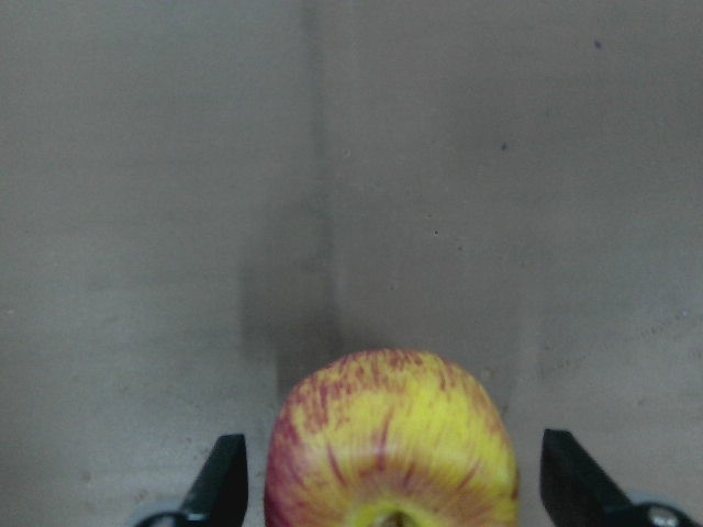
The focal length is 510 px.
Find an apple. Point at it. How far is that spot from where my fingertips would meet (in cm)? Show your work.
Where the fingertips would meet: pixel (391, 448), depth ≈ 16.0 cm
Apple: pixel (389, 438), depth ≈ 10.9 cm
Ahead = object depth - fingertip depth = 10.9 - 16.0 = -5.1 cm
Right of the fingertips ≈ -0.4 cm
Down from the fingertips ≈ -2.1 cm
Distance = √(ahead² + right² + down²) = √((-5.1)² + (-0.4)² + (-2.1)²) = 5.5 cm
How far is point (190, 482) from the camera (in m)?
0.170
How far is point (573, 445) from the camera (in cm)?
13.5
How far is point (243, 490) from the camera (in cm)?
14.4
